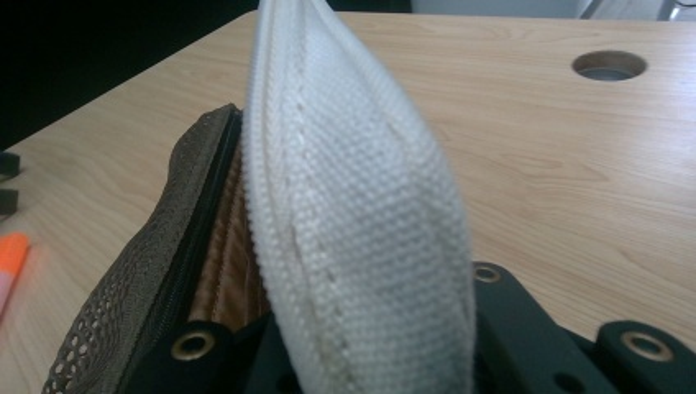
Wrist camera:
distance from camera to the cream woven panel at pixel (353, 222) - 6.6 centimetres
the surface at (104, 68) z distance from camera - 54.1 centimetres
sensor-to-surface at (389, 38) distance - 41.2 centimetres
